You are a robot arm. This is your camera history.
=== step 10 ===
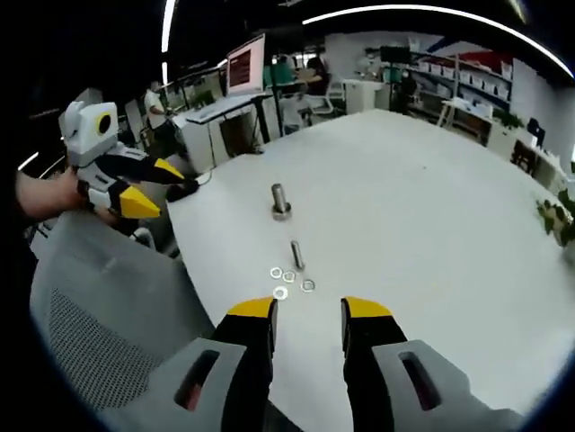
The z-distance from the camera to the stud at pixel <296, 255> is 24.9 centimetres.
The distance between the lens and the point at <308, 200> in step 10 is 38.2 centimetres.
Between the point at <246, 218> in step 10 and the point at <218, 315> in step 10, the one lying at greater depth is the point at <246, 218> in step 10.
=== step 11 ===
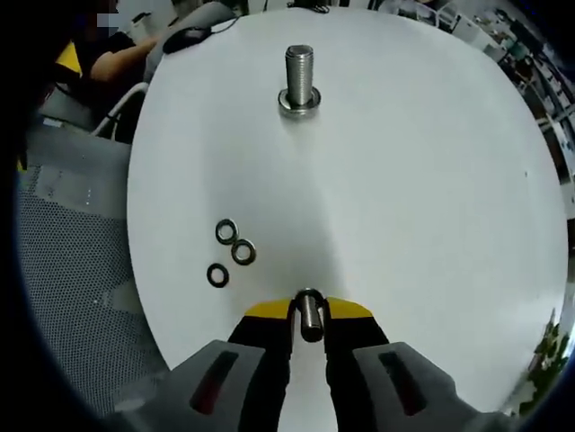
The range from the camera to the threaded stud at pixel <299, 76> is 10.9 centimetres.
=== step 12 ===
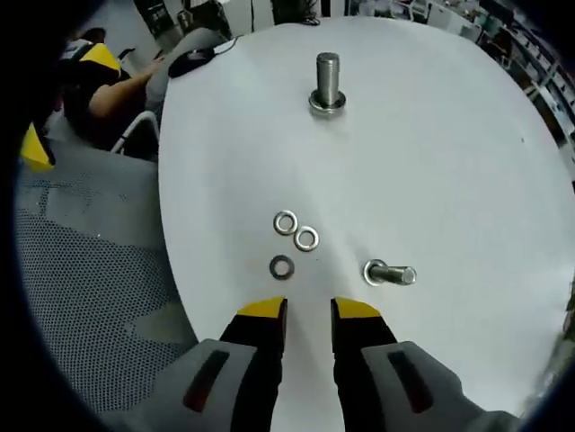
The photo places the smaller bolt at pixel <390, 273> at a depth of 9.3 centimetres.
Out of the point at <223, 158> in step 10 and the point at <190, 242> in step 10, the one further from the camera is the point at <223, 158> in step 10.
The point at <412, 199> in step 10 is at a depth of 35.2 centimetres.
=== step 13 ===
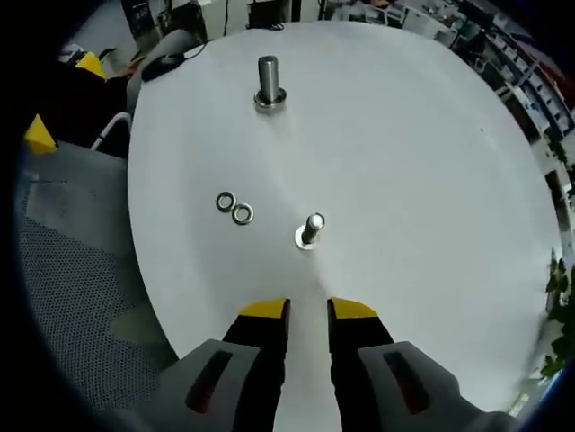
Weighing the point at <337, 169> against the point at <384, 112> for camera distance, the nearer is the point at <337, 169>.
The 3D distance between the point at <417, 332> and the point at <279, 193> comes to 19.1 centimetres.
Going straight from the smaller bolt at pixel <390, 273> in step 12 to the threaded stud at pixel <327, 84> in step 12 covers 15.4 centimetres.
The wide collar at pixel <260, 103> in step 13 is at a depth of 17.9 centimetres.
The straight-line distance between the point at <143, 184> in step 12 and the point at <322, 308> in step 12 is 24.4 centimetres.
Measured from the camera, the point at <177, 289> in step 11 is 12.8 centimetres away.
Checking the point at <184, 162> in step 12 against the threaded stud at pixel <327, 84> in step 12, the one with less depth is the threaded stud at pixel <327, 84> in step 12.
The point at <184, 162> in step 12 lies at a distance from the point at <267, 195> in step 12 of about 11.3 centimetres.
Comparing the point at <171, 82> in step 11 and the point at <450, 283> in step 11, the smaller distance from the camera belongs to the point at <450, 283> in step 11.
